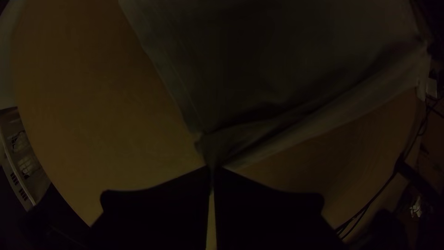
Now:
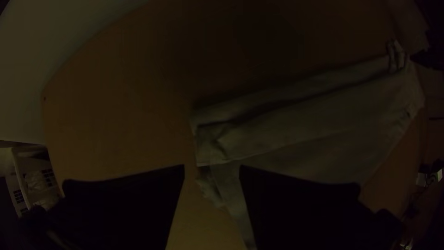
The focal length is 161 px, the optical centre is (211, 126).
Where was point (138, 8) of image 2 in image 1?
out of view
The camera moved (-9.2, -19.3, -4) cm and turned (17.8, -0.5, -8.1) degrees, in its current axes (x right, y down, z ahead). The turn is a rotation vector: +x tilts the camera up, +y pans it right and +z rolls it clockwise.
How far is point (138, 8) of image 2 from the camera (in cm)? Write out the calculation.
In image 1: out of view, so can't triangulate
Estimated depth ≈ 17.9 cm
